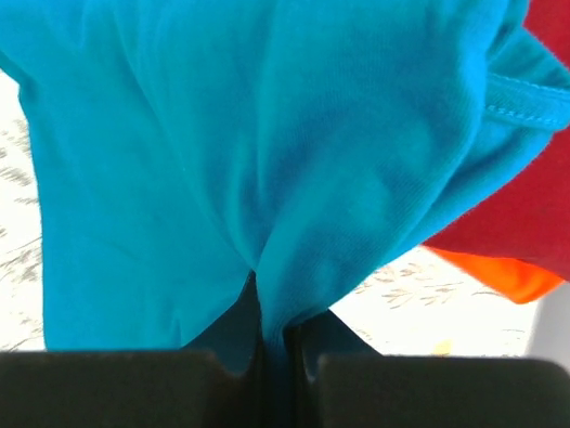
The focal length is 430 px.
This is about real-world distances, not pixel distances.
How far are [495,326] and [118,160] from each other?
12.77 inches

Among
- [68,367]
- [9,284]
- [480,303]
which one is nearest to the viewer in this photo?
[68,367]

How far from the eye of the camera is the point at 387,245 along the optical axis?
0.09 m

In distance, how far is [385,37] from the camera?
0.294 feet

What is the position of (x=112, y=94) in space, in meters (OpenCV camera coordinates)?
(-0.064, -0.044, 0.158)

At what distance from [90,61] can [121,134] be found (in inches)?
1.10

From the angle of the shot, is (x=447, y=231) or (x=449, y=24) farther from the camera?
(x=447, y=231)

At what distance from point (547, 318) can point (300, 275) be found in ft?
1.20

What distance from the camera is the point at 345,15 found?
0.09 meters

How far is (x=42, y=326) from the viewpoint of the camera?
241 millimetres

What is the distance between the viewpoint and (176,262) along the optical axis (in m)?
0.17

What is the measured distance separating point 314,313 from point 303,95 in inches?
1.99

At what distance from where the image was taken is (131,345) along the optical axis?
0.20m

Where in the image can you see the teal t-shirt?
[264,118]

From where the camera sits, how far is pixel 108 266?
0.652 ft

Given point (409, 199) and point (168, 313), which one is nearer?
point (409, 199)

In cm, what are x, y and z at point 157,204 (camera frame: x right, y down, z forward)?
(-5.0, -0.4, 16.9)

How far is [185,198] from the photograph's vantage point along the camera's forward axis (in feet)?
0.52
